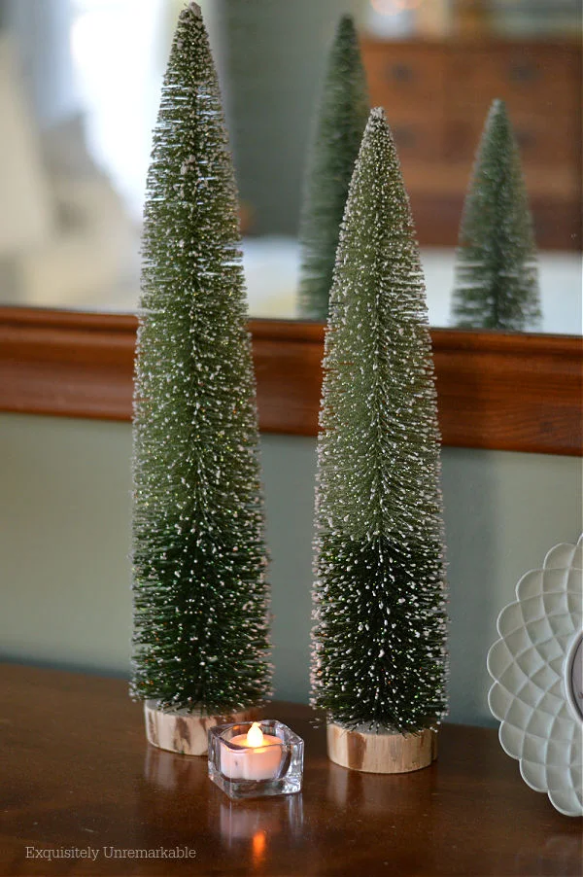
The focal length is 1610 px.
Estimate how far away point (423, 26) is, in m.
1.085
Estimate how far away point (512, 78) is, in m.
1.070
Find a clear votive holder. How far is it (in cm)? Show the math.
Pixel: (256, 760)
Edge pixels: (209, 755), (302, 764)
Size in the image = √((302 − 209)² + (764 − 755)²) = 93 px
Real size ≈ 5.8 cm
Depth = focal length × real size / size in the image = 1610 × 5.8 / 93 = 100.4 cm
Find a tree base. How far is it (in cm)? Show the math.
Pixel: (186, 727)
Edge pixels: (146, 729), (256, 717)
Size in the image = √((256 − 146)² + (729 − 717)²) = 111 px
Real size ≈ 7.2 cm
Depth = focal length × real size / size in the image = 1610 × 7.2 / 111 = 104.4 cm
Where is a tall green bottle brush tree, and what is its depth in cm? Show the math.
Pixel: (380, 469)
Edge pixels: (375, 114), (380, 731)
Size in the image = √((380 − 375)² + (731 − 114)²) = 617 px
Real size ≈ 37.9 cm
Depth = focal length × real size / size in the image = 1610 × 37.9 / 617 = 98.9 cm
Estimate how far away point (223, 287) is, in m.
1.013
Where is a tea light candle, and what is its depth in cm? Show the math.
Pixel: (254, 758)
Edge pixels: (221, 768), (283, 742)
Size in the image = √((283 − 221)² + (768 − 742)²) = 67 px
Real size ≈ 4.2 cm
Depth = focal length × real size / size in the image = 1610 × 4.2 / 67 = 100.9 cm
